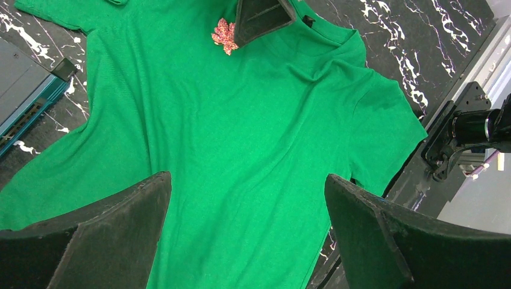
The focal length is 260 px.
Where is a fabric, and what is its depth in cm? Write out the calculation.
Position in the image: (273, 115)
Endpoints: (57, 142), (414, 147)
Size in pixels = √((414 − 57)² + (147 − 142)²) = 357 px
Real size ≈ 52.5 cm
Distance from the camera = focal length × real size ÷ size in pixels = 260 × 52.5 ÷ 357 = 38.2 cm
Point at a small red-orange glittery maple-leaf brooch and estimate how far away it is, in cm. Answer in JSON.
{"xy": [222, 36], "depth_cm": 33.8}
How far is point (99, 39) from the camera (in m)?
0.286
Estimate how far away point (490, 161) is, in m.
0.519
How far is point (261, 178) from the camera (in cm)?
35.7
